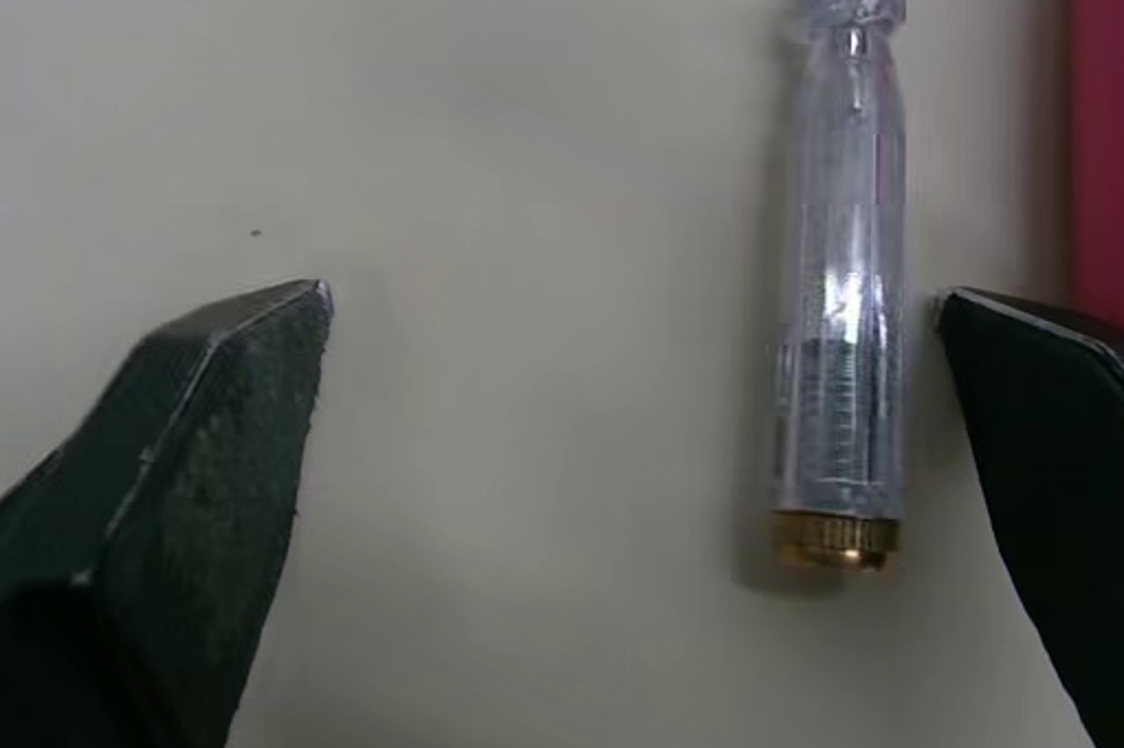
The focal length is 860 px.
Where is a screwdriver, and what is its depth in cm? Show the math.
Location: (836, 480)
Edge pixels: (790, 175), (902, 176)
Span in the image = √((902 − 790)² + (176 − 175)²) = 112 px
Physical span ≈ 1.2 cm
Depth = focal length × physical span ÷ span in the image = 860 × 1.2 ÷ 112 = 9.2 cm
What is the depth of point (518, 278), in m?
0.099
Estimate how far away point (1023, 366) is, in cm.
8.0
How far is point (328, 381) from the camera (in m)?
0.095
